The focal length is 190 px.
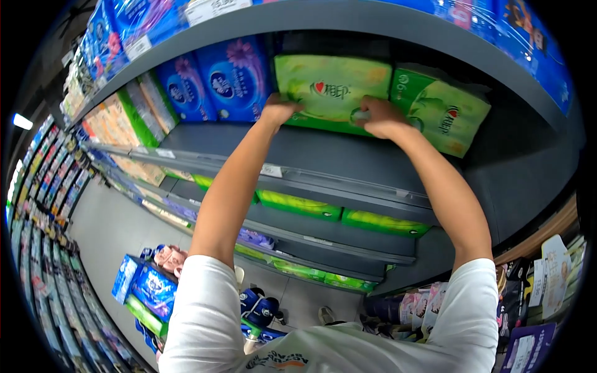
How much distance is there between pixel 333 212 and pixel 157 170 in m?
1.00

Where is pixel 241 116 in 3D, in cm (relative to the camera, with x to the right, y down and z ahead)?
(-18.1, -23.2, 54.2)

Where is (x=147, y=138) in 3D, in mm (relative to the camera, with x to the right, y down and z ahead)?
(-542, -191, 500)

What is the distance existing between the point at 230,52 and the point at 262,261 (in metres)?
1.43

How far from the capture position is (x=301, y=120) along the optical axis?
0.47 m

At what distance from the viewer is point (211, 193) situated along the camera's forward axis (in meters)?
0.24

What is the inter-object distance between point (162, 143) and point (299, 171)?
566 millimetres

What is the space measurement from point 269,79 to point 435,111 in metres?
0.42

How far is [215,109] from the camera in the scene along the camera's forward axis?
1.768ft

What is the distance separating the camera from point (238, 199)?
0.26m

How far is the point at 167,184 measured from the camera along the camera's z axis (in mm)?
947

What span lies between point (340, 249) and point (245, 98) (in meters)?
0.58

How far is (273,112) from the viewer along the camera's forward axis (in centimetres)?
33.1

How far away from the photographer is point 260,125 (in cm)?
31.4

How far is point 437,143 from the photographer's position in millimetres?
392

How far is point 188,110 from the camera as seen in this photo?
22.76 inches

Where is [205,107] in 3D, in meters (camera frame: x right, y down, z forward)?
(-0.320, -0.283, 0.543)
